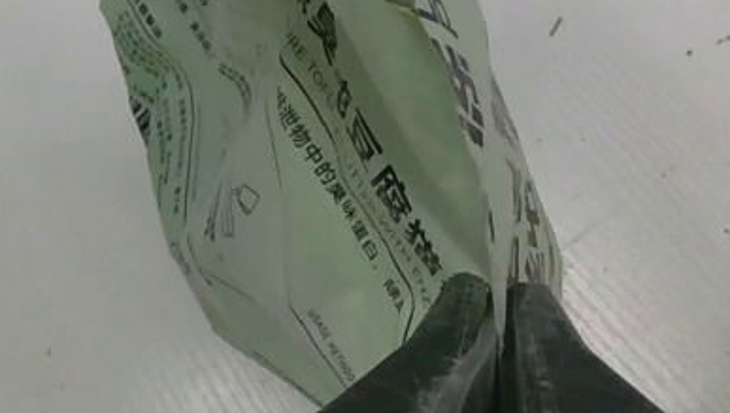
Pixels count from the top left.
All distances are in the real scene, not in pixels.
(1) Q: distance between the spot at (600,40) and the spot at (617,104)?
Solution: 0.034 metres
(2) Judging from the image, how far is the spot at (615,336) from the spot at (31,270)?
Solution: 0.259 metres
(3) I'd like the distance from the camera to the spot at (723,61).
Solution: 0.342 metres
